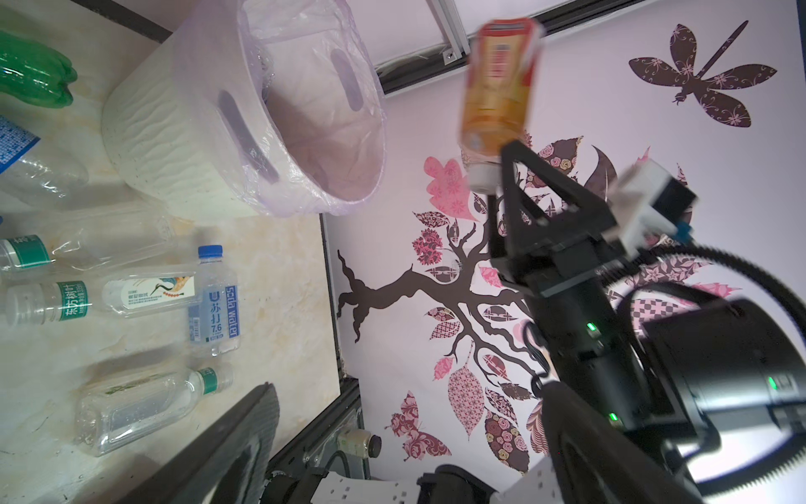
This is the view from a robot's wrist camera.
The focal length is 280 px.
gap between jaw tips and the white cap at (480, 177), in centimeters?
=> 20.8
